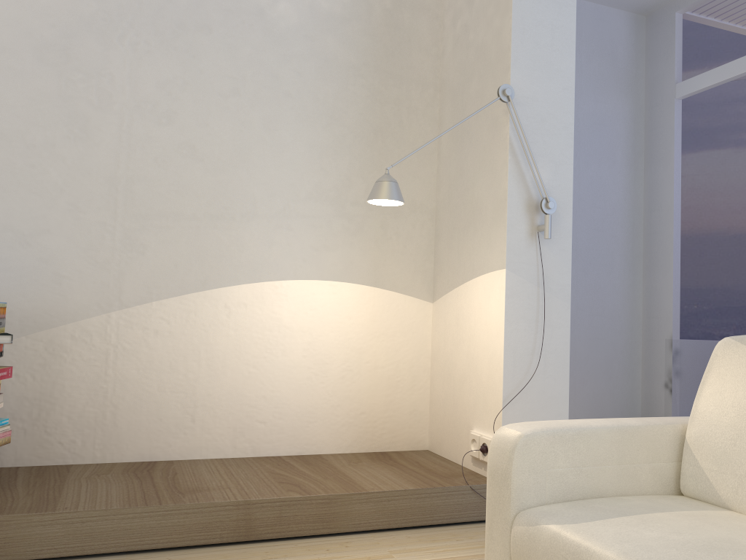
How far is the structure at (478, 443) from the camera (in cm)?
290.6
